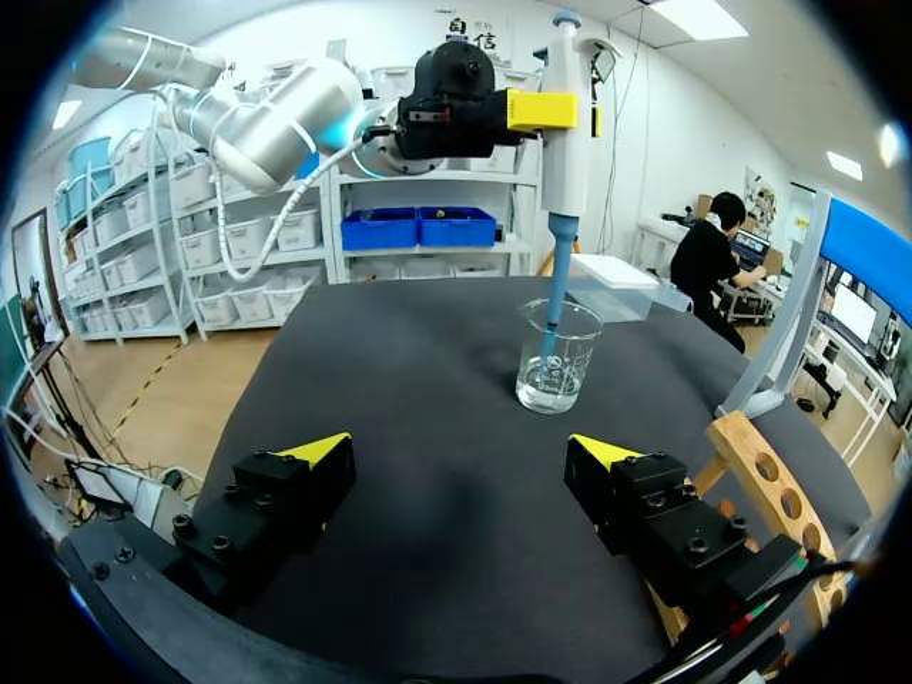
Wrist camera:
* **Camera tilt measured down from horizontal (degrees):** 32
